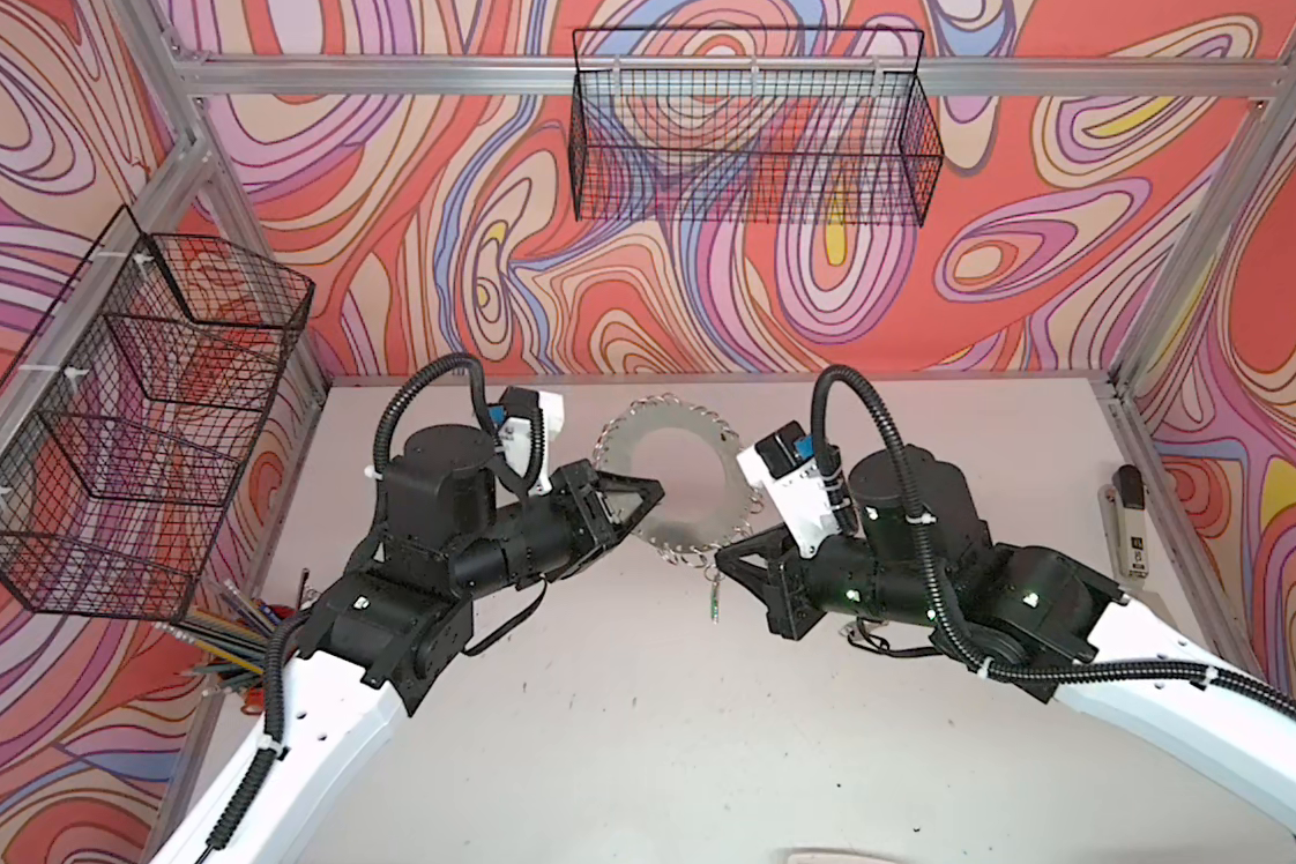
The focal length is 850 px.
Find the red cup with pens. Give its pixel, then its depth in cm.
(244, 638), 85.2 cm
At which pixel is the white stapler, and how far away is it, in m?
(1130, 524), 1.038 m
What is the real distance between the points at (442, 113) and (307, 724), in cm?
75.6
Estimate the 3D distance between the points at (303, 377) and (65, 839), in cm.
66.4
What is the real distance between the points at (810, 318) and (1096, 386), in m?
0.446
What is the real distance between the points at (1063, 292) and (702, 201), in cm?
52.7
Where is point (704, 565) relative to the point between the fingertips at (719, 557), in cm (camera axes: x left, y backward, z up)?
1.2, -0.1, -0.7
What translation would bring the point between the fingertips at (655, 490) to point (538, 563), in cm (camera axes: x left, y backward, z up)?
8.0, 9.0, -4.9
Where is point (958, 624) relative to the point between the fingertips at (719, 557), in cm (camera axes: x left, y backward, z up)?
-14.1, 18.0, -2.1
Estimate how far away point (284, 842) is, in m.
0.443
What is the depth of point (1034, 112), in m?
0.997
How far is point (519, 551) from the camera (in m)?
0.594
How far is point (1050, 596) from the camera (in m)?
0.508
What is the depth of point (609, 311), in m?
1.203
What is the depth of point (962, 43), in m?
0.938
